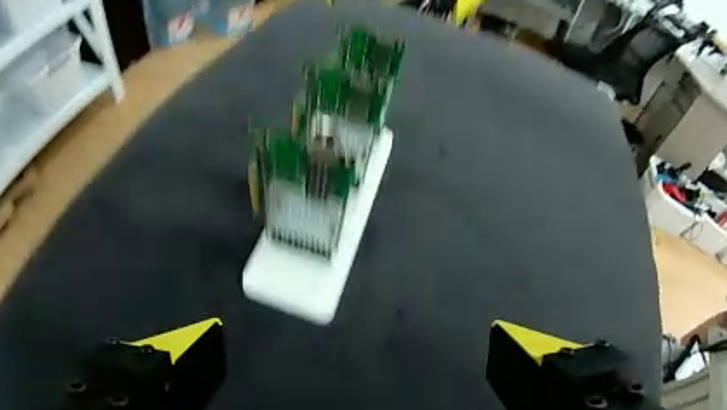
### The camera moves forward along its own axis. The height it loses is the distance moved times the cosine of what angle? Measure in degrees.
37

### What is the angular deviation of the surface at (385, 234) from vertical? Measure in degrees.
90

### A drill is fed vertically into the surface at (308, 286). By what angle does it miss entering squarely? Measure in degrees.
2

